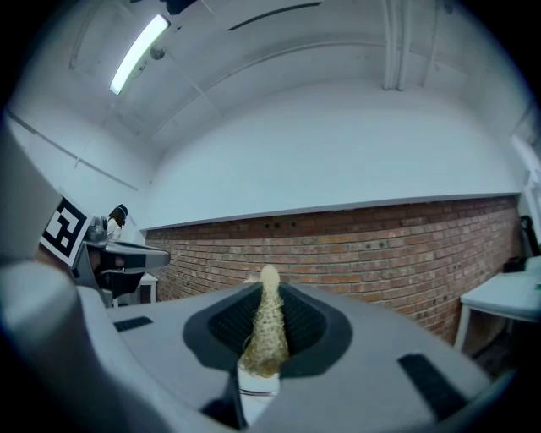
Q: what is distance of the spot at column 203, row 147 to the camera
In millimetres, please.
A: Around 1357 millimetres.
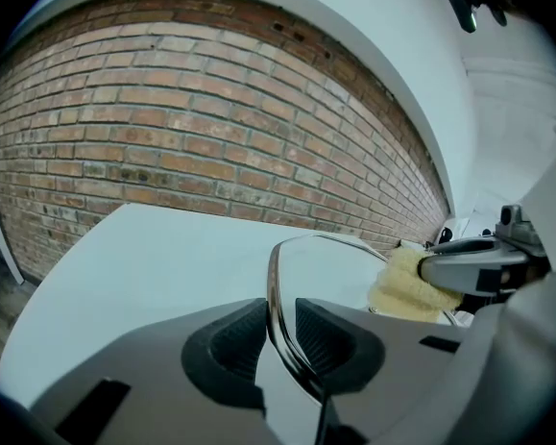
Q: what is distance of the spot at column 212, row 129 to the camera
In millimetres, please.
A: Around 351 millimetres.
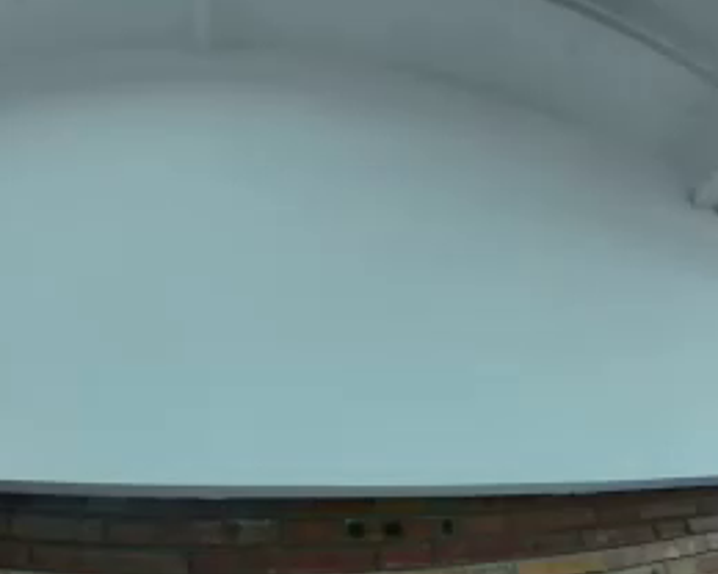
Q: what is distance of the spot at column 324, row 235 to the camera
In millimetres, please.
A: Around 1075 millimetres.
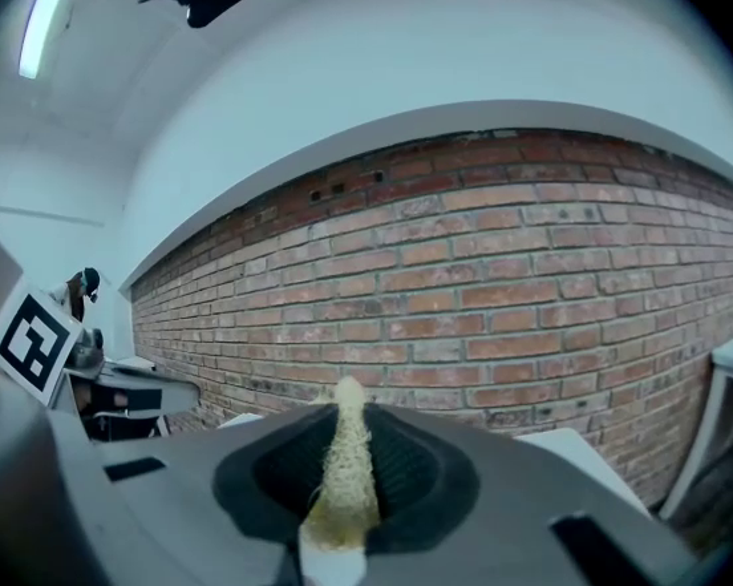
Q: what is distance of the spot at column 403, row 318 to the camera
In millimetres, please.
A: Around 470 millimetres.
